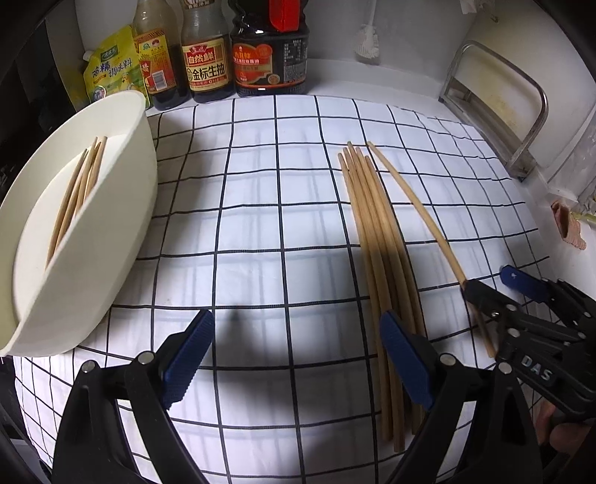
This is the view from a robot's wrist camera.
Q: Camera distance of pixel 142,315?
a) 0.07 m b) 0.13 m c) 0.04 m
A: b) 0.13 m
Q: whats closer to the camera pixel 488,229 or pixel 428,287
a) pixel 488,229 b) pixel 428,287
A: b) pixel 428,287
Q: Need depth of pixel 309,104 from the camera.
a) 0.22 m b) 0.36 m
A: a) 0.22 m
Q: Are the camera and pixel 390,114 separated by more than 0.1 m?
a) No b) Yes
A: b) Yes
Q: In the actual world, pixel 271,406 is how far from pixel 390,114?
a) 0.31 m b) 0.08 m c) 0.04 m d) 0.15 m
A: a) 0.31 m
